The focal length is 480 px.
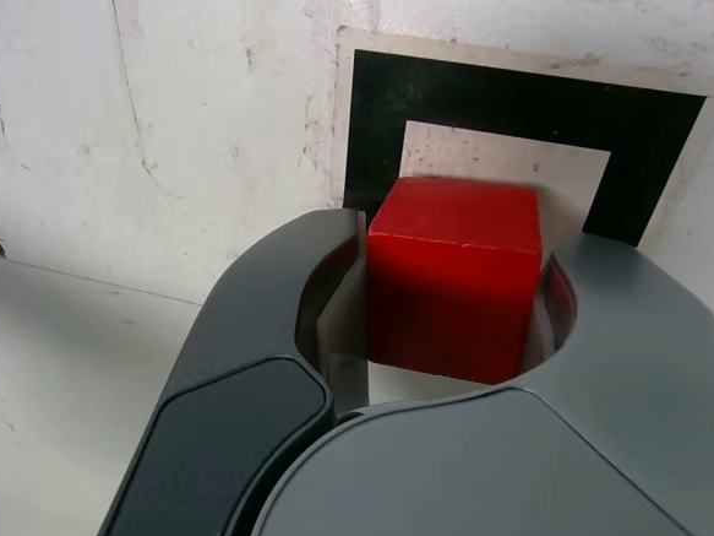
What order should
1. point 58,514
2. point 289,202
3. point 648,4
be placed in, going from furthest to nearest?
point 58,514 → point 289,202 → point 648,4

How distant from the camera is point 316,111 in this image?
6.02 inches

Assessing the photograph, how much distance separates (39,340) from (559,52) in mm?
268

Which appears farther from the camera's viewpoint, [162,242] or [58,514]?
[58,514]

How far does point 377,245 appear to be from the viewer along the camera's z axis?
4.41 inches

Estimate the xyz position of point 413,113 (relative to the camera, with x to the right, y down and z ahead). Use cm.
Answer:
(1.7, -4.7, 14.7)

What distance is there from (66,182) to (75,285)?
0.054 meters

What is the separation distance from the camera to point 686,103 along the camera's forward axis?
0.130 m

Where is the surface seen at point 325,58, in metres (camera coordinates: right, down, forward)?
(-0.010, -0.063, 0.144)

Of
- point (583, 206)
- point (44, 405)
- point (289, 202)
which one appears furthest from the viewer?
point (44, 405)

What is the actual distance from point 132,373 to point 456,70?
21.1 cm

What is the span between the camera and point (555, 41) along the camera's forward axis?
0.129m

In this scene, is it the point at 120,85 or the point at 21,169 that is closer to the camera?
the point at 120,85

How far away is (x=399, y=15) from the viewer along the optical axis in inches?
5.27

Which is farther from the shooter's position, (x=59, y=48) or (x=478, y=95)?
(x=59, y=48)

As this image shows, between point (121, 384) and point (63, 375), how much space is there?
38mm

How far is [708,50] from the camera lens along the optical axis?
0.123 m

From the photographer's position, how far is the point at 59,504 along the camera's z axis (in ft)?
1.105

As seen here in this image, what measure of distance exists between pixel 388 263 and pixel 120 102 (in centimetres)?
11.9

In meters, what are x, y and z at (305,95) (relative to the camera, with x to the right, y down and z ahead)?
(-0.016, -0.054, 0.151)

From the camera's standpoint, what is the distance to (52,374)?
10.23 inches

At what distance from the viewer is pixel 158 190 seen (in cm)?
18.2

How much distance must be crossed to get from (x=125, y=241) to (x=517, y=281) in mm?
162
